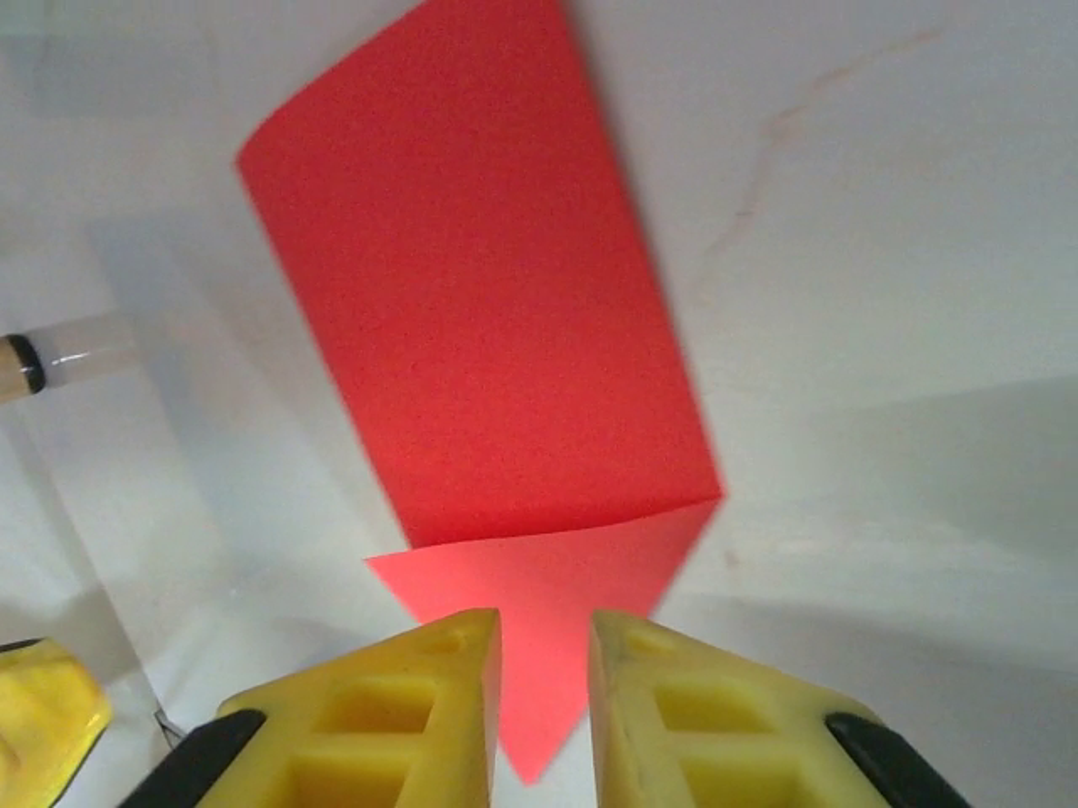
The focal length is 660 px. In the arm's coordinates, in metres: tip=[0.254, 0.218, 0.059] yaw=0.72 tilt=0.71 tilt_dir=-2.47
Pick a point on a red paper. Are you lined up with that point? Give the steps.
Red paper: at (548, 581)
Spot straight below the gripper: (703, 503)
Error right in the image ≈ -0.037 m
Error up in the image ≈ -0.038 m
Image right, in the arm's axes = (cos(yaw), sin(yaw)) = (cos(0.72), sin(0.72)) = (0.752, 0.659)
Image up, in the arm's axes = (-sin(yaw), cos(yaw)) = (-0.659, 0.752)
Move = error right × image right + error up × image up = -0.037 × (0.752, 0.659) + (-0.038) × (-0.659, 0.752) = (-0.003, -0.053) m
Target = tip + move = (0.254, 0.218) + (-0.003, -0.053) = (0.251, 0.165) m
Distance to move = √((-0.003)² + (-0.053)²) = 0.053 m
Lined up (within 0.02 m)? 0.053 ≥ 0.02, so no
